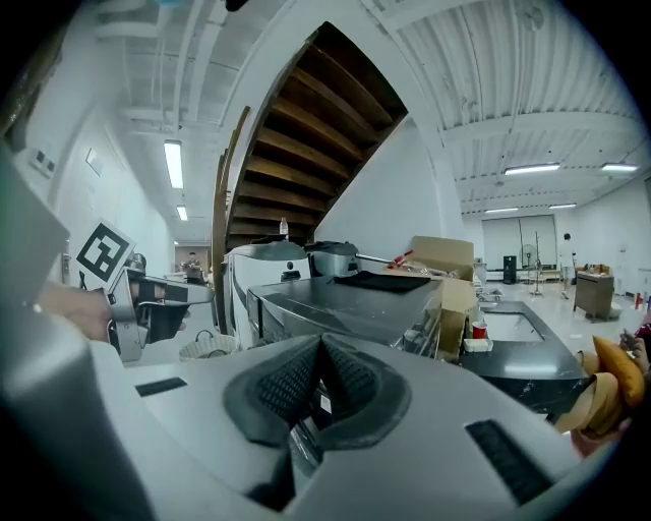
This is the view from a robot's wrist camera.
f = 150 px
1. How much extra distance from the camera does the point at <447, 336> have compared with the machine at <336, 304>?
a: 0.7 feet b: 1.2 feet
b
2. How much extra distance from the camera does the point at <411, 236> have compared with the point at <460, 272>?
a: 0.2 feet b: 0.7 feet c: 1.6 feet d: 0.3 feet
c
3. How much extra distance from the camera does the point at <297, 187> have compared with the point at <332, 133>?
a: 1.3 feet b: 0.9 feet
a
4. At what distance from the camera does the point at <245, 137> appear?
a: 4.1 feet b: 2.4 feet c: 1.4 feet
a
